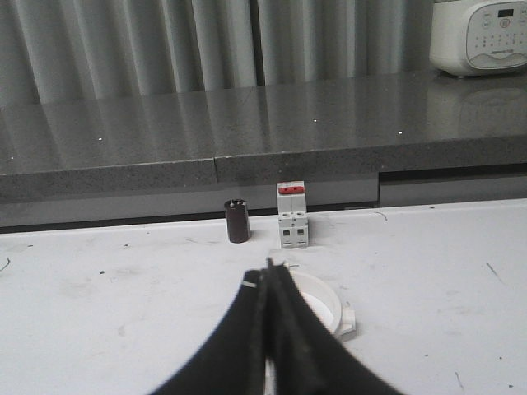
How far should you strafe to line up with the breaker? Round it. 3 cm right
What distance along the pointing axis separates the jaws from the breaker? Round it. about 36 cm
